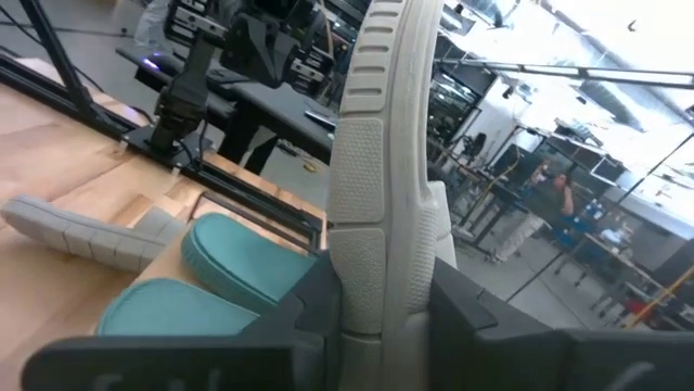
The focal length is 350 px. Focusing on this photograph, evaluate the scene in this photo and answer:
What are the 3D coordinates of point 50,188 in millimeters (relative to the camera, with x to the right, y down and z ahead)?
(-420, -14, 497)

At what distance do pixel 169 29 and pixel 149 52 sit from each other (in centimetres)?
84.1

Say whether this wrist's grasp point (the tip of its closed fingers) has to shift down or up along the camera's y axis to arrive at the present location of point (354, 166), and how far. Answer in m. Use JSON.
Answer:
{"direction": "up", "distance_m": 0.026}

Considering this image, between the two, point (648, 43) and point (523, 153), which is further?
point (523, 153)

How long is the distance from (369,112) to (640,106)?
571.4 cm

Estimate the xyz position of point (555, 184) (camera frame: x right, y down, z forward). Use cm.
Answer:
(287.2, -19.0, 472.5)

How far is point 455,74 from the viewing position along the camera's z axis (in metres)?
5.317

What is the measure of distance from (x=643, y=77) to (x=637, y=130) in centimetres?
201.3

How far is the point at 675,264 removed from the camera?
251.1 centimetres

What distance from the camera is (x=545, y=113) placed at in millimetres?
4879

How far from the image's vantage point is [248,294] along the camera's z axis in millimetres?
289

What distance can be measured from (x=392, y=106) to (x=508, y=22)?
5544mm

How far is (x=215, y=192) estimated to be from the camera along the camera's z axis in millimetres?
743

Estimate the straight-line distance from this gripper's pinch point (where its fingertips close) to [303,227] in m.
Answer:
0.699

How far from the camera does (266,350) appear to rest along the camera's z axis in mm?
34

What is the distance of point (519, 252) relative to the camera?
516.6 centimetres

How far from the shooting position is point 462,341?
6.6cm

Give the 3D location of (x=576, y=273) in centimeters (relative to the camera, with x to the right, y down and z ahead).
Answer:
(315.5, 101.7, 472.1)

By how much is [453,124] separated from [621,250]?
9.037ft

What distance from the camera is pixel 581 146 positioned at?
4.693m

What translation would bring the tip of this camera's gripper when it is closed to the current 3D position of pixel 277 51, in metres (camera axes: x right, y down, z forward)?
(-0.081, -0.173, 0.261)

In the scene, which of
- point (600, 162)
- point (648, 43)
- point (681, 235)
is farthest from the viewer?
point (600, 162)

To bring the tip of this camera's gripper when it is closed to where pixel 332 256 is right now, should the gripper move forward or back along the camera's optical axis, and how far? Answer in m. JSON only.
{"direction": "back", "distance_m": 0.027}

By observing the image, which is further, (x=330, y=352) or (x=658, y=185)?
(x=658, y=185)

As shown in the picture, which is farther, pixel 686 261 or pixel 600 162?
pixel 600 162

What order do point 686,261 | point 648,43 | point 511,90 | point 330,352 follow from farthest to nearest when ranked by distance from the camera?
point 511,90, point 648,43, point 686,261, point 330,352

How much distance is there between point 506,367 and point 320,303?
0.033 m
